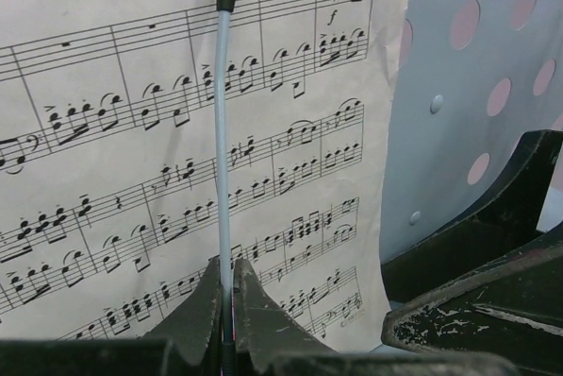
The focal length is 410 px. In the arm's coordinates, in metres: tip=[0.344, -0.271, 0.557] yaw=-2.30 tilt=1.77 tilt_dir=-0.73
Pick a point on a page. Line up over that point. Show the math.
Page: pixel (20, 164)
Going straight down, the gripper lands at: (231, 269)
Error right in the picture ≈ -0.053 m
Error up in the picture ≈ -0.018 m (as if seen from straight overhead; perspective puts the point's pixel above the landing spot)
Picture right, in the arm's axes = (cos(yaw), sin(yaw)) = (cos(-2.30), sin(-2.30)) = (-0.666, -0.746)
Picture up, in the arm's axes = (-sin(yaw), cos(yaw)) = (0.746, -0.666)
Move = error right * picture right + error up * picture up = -0.053 * (-0.666, -0.746) + (-0.018) * (0.746, -0.666) = (0.022, 0.052) m
Target = tip + move = (0.344, -0.271) + (0.022, 0.052) = (0.366, -0.219) m
Length of the move = sqrt(0.022^2 + 0.052^2) = 0.056 m
Lined up before moving (within 0.02 m)? 0.056 >= 0.02, so no
